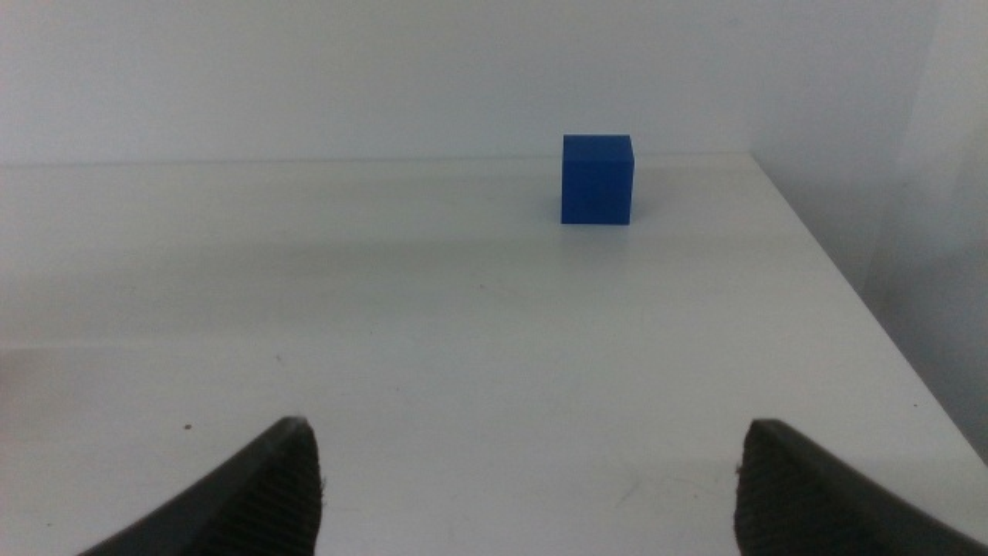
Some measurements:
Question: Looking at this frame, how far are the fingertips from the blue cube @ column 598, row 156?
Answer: approx. 15.8 inches

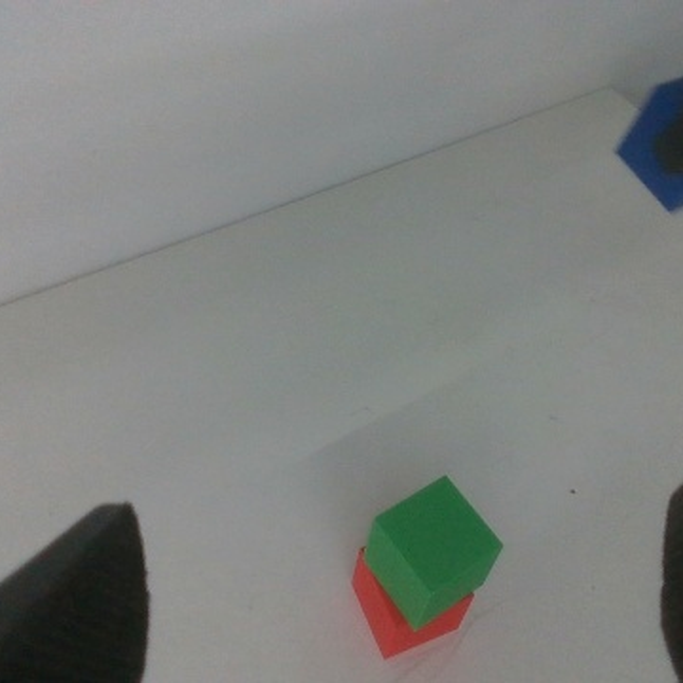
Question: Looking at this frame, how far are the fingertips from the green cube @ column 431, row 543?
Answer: approx. 12.8 inches

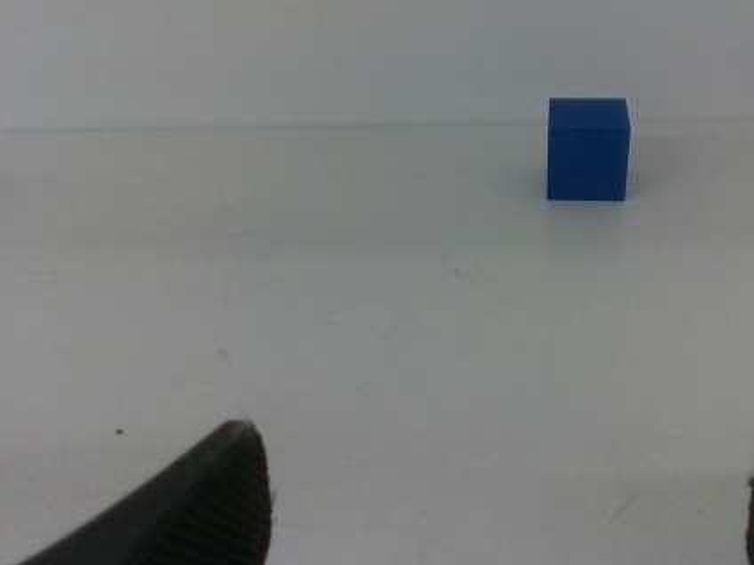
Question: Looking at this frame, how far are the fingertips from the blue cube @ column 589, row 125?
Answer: approx. 15.6 inches

